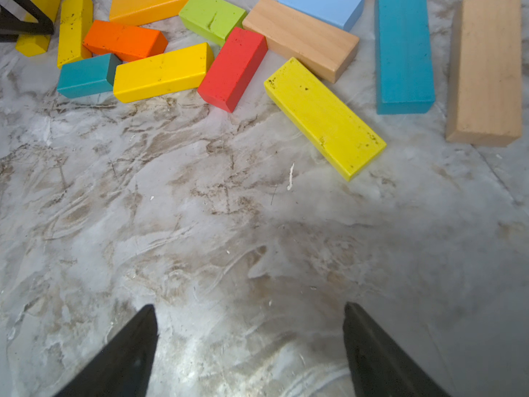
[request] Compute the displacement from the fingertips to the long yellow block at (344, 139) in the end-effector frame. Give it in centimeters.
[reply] You'd move 5.7 cm to the right, 4.0 cm up and 8.5 cm forward.
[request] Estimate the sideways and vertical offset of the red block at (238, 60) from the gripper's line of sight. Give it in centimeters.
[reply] It needs 1.2 cm to the left and 7.9 cm up.
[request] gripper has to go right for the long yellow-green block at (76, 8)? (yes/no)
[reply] no
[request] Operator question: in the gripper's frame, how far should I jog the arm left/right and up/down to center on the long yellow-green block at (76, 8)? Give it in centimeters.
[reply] To center the long yellow-green block at (76, 8) on the tool axis, the gripper moves 19.3 cm to the left and 12.4 cm up.
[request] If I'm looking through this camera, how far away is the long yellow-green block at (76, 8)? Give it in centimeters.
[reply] Roughly 26.5 cm.
